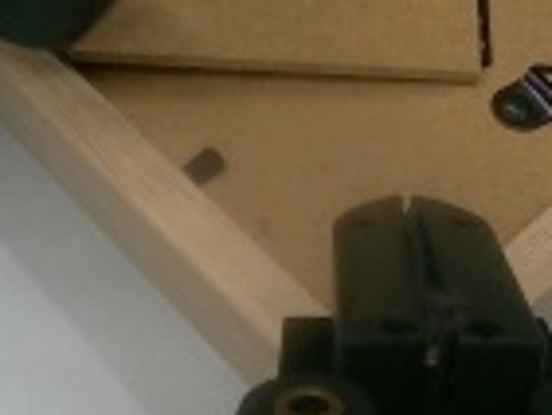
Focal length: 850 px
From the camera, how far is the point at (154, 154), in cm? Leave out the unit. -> 14
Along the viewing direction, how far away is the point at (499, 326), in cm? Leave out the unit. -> 8
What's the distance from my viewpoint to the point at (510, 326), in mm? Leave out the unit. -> 76
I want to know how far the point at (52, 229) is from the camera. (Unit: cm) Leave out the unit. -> 16
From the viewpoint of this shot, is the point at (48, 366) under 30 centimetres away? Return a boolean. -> True
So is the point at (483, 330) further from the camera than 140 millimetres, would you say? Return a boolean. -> False
